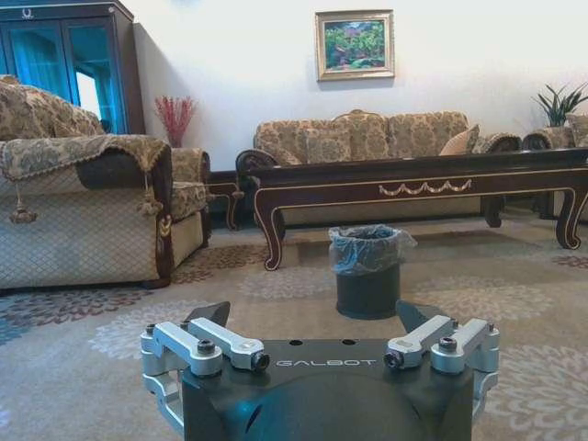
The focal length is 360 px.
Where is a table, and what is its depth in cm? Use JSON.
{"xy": [423, 180], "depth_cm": 176.9}
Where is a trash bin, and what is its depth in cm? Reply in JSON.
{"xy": [367, 272], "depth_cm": 115.9}
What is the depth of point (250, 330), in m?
1.148
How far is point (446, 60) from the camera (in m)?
3.687
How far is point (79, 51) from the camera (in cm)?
325.1
